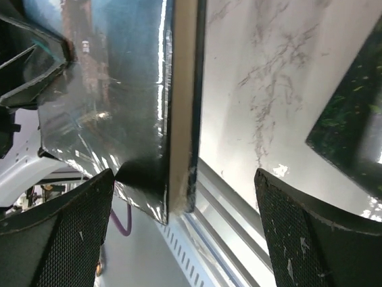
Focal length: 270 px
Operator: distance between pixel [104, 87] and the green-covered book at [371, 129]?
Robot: 140 millimetres.
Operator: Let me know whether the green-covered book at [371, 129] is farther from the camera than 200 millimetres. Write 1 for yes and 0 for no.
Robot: 0
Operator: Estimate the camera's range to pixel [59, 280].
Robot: 83 millimetres.
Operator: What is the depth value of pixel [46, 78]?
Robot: 173 millimetres.
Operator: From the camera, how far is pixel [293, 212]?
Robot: 94 millimetres.
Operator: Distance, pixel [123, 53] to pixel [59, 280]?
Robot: 94 millimetres.
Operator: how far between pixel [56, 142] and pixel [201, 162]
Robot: 156 millimetres.
